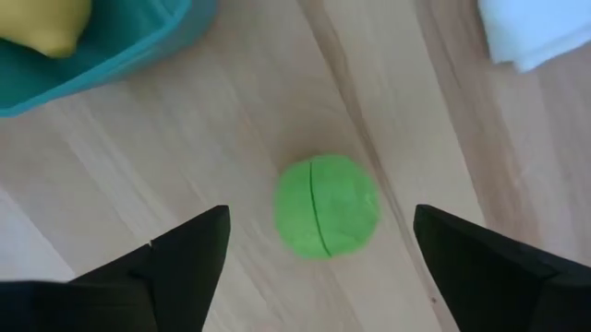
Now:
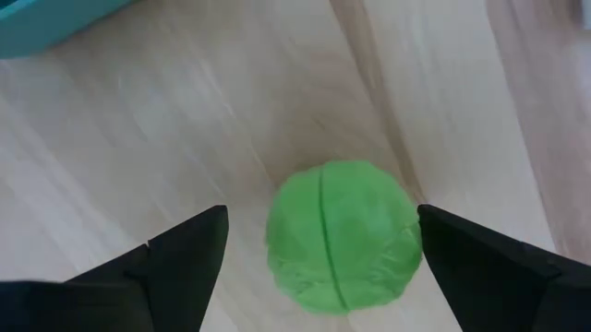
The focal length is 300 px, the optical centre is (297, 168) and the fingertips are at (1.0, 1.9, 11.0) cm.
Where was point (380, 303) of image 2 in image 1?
[352, 249]
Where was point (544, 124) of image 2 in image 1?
[472, 130]
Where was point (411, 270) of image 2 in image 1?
[369, 227]
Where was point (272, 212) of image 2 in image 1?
[276, 190]
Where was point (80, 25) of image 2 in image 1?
[145, 65]
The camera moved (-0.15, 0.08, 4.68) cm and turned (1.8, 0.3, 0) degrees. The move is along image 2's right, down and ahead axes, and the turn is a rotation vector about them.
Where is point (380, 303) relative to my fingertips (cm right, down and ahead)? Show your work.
Same point in image 1: (352, 249)
Lens distortion: small
With the camera's turn undone = (352, 249) rotated by (-1.8, -0.3, 0) degrees = (351, 259)
Shift in y = 259 - 303 = -44 px
Pixels from centre = 259 - 168 = 91 px
Depth = (focal length * move down - pixels from centre * move ahead) / shift = (300 * 0.08 - 91 * 4.68) / (-44) = (24 - 425.88) / (-44) = -401.88 / (-44) = 9.1 cm
Right of the camera = (x - centre x) * depth / focal length = (380 - 297) * 9.1 / 300 = 2.5 cm
Down from the camera = (y - centre y) * depth / focal length = (303 - 168) * 9.1 / 300 = 4.1 cm
Offset = (right, down, depth) - fingertips = (2.5, 4.1, 9.1) - (1.0, 1.9, 11.0) = (1.5, 2.2, -1.9) cm
Would closing now pinch that exact spot? maybe
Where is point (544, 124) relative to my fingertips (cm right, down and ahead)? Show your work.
Same point in image 1: (472, 130)
Lens distortion: small
With the camera's turn undone = (472, 130) rotated by (-1.8, -0.3, 0) degrees = (469, 140)
Shift in x = 469 - 544 = -75 px
Pixels from centre = 469 - 297 = 172 px
Depth = (focal length * move right - pixels from centre * move ahead) / shift = (300 * (-0.15) - 172 * 4.68) / (-75) = (-45 - 804.96) / (-75) = -849.96 / (-75) = 11.3 cm
Right of the camera = (x - centre x) * depth / focal length = (544 - 297) * 11.3 / 300 = 9.3 cm
Down from the camera = (y - centre y) * depth / focal length = (124 - 168) * 11.3 / 300 = -1.7 cm
Offset = (right, down, depth) - fingertips = (9.3, -1.7, 11.3) - (1.0, 1.9, 11.0) = (8.3, -3.6, 0.3) cm
Would closing now pinch that exact spot? no
